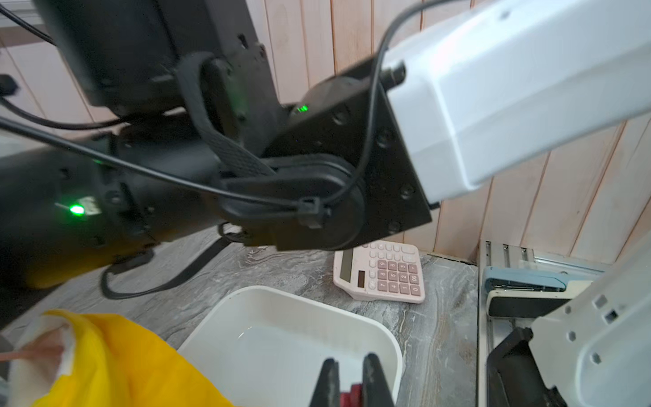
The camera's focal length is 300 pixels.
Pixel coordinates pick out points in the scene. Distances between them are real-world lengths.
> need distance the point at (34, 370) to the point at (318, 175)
~24.7 cm
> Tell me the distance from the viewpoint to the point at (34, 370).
Estimated at 22.0 cm.
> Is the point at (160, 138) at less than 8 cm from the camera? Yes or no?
No.
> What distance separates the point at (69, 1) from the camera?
That's 10.1 cm.
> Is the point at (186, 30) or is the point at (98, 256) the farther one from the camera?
The point at (98, 256) is farther.
